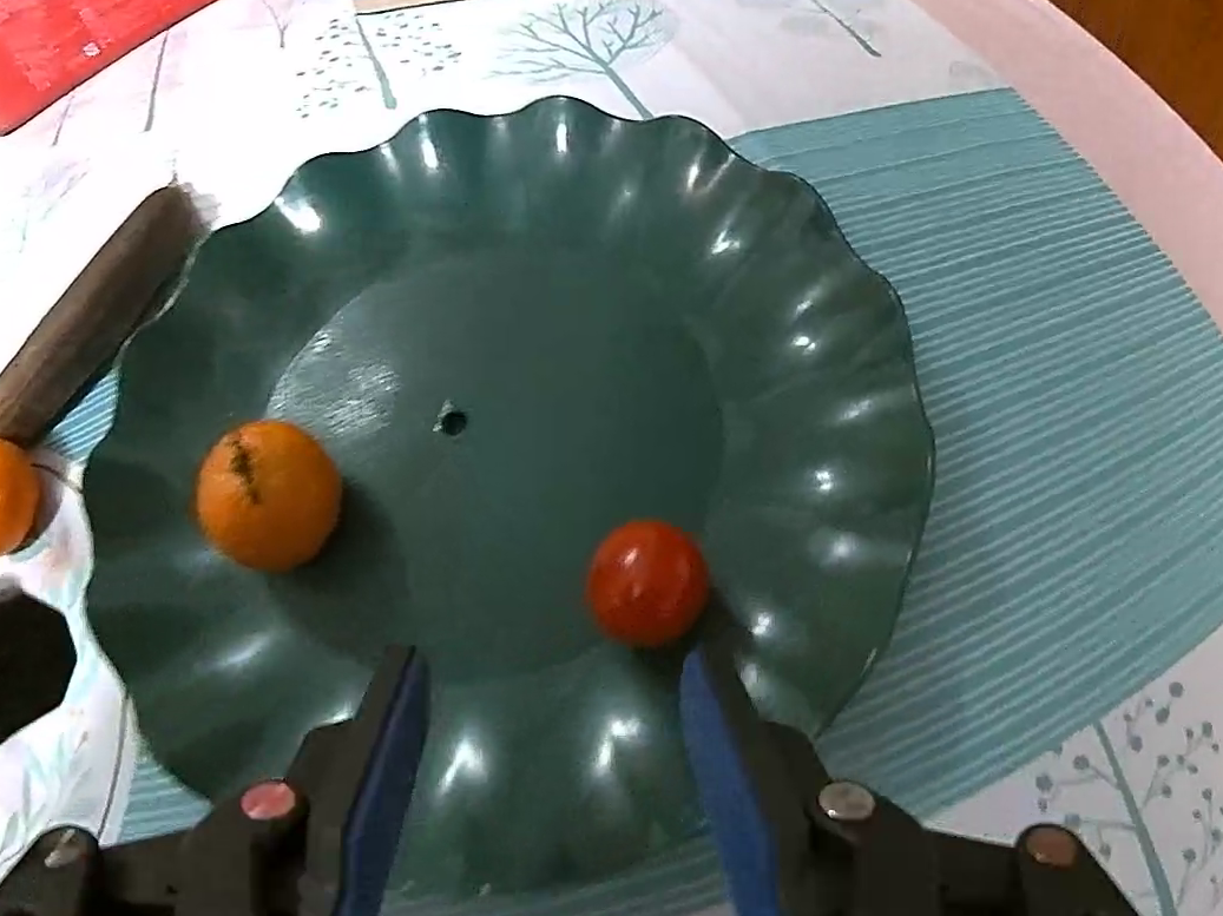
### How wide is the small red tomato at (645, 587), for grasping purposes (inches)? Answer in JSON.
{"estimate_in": 1.0}

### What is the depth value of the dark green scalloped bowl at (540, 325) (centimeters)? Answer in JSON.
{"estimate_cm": 21.0}

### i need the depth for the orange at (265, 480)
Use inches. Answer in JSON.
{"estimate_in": 6.6}

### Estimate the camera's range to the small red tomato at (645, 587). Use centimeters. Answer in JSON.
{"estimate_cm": 15.1}

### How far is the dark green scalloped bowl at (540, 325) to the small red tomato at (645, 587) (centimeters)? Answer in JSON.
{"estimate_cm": 9.3}

